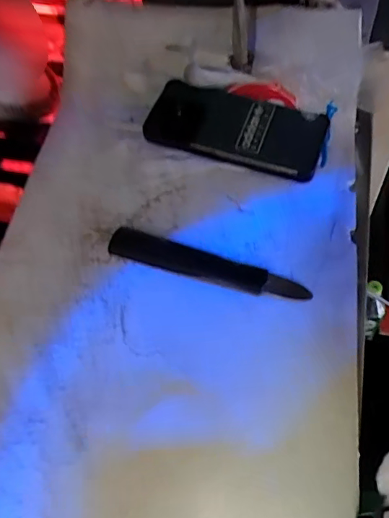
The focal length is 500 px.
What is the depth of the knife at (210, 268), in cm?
40.8
